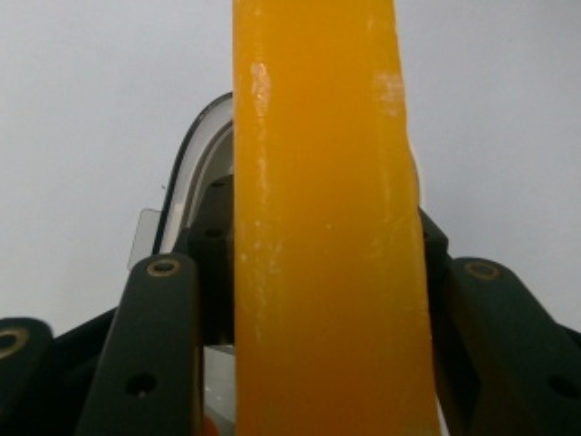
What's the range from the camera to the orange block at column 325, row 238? Approximately 7.3 cm
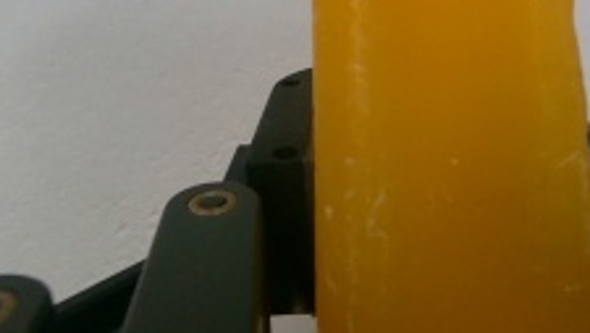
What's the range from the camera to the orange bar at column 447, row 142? Approximately 7.0 cm
